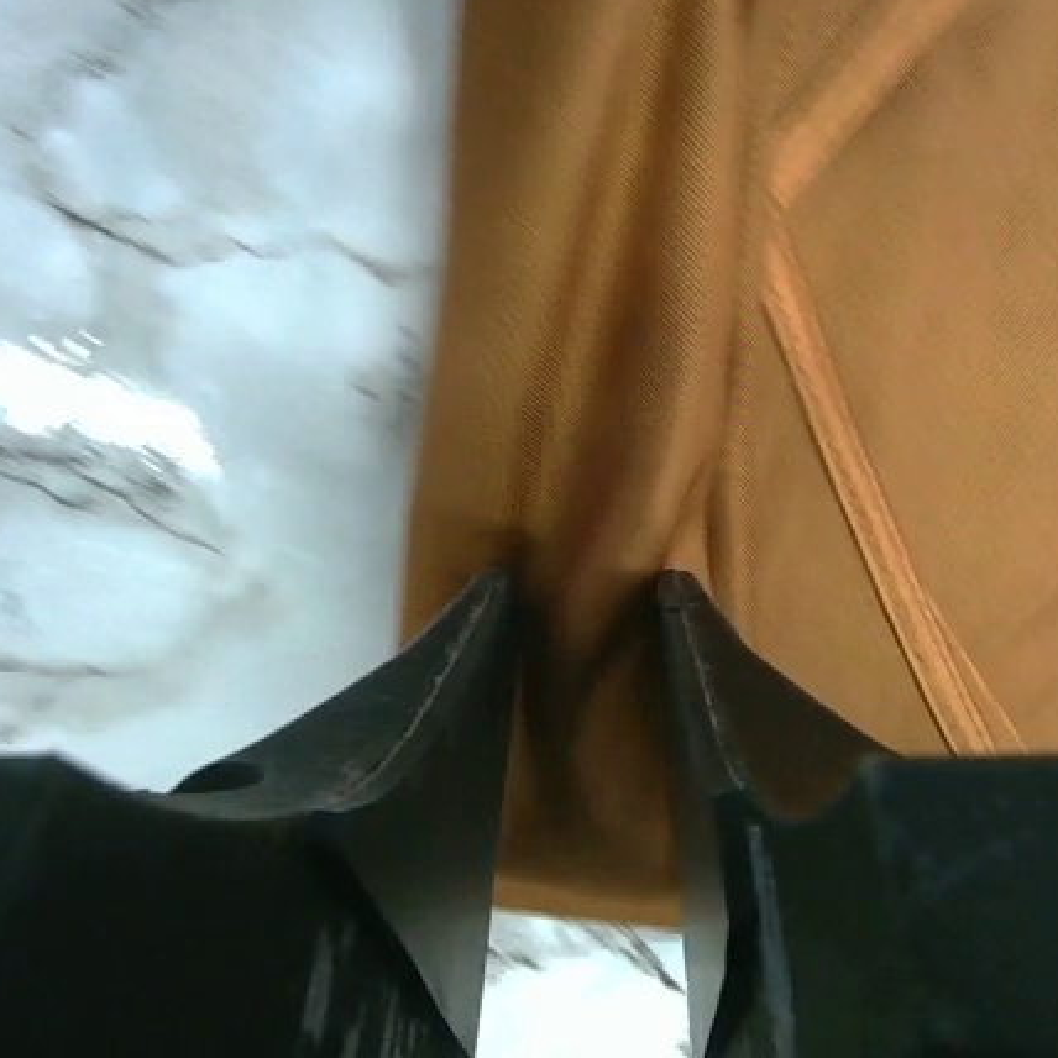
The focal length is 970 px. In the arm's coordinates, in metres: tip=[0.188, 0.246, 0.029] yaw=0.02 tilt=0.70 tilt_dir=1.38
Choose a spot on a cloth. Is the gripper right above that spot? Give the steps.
Cloth: at (930, 236)
Going straight down, the gripper lands at: (586, 596)
Offset right in the picture ≈ 0.062 m
Offset up in the picture ≈ 0.055 m
Picture right, in the arm's axes = (cos(yaw), sin(yaw)) = (cos(0.02), sin(0.02)) = (1.000, 0.020)
Picture up, in the arm's axes = (-sin(yaw), cos(yaw)) = (-0.020, 1.000)
Move = offset right × picture right + offset up × picture up = 0.062 × (1.000, 0.020) + 0.055 × (-0.020, 1.000) = (0.061, 0.056) m
Goal = tip + move = (0.188, 0.246) + (0.061, 0.056) = (0.249, 0.302) m
Length of the move = √(0.061² + 0.056²) = 0.083 m
Lined up (within 0.02 m)? 0.083 ≥ 0.02, so no
